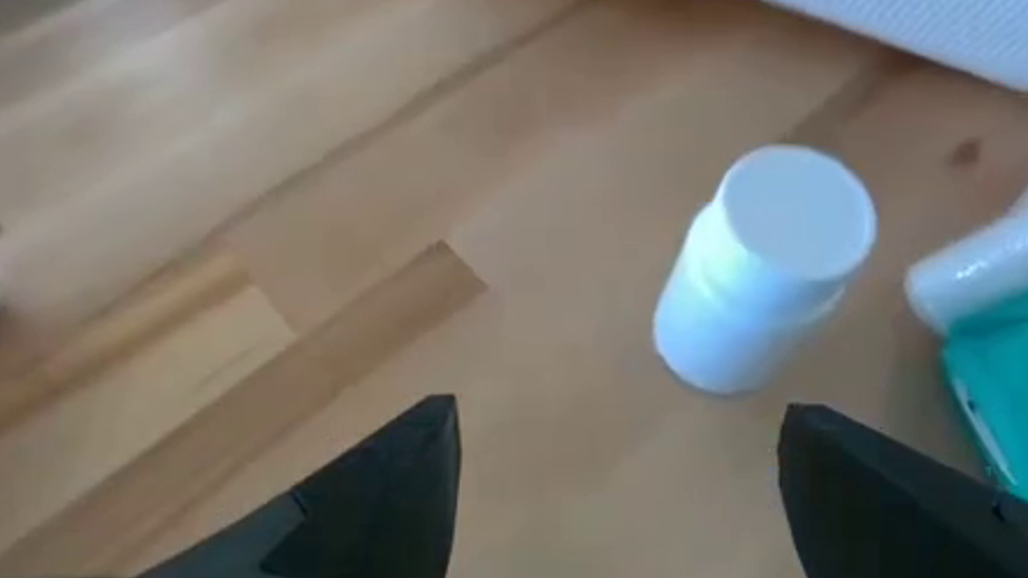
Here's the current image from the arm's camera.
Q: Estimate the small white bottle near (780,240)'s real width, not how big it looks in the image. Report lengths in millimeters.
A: Around 37 mm across.
